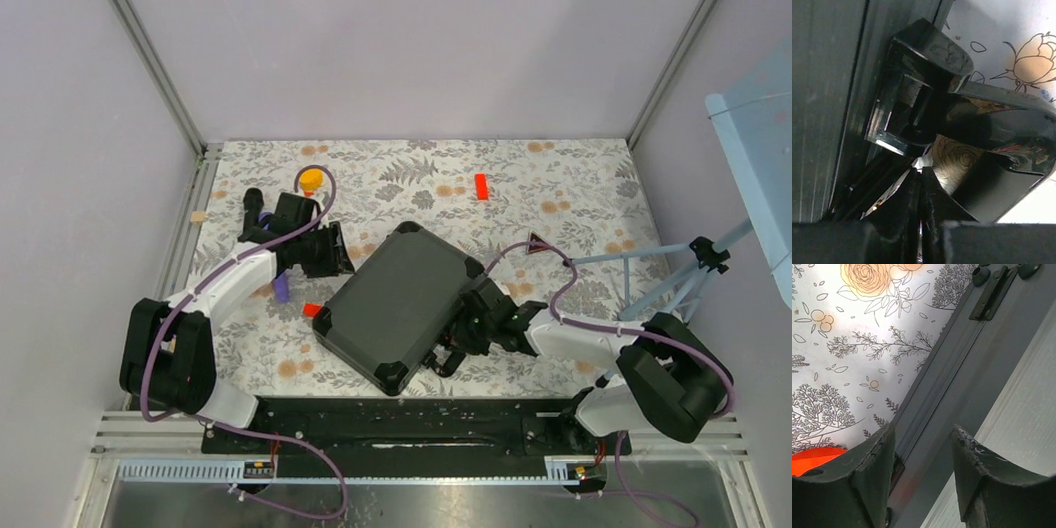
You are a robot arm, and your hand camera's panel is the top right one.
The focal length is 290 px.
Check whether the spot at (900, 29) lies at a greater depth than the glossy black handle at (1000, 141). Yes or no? no
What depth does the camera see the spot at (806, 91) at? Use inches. about 1.8 inches
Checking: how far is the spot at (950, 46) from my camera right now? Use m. about 0.074 metres
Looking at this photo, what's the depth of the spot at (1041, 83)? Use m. about 0.101 metres
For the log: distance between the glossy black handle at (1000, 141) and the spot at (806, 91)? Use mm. about 60 millimetres
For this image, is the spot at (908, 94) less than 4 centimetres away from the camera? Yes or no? no
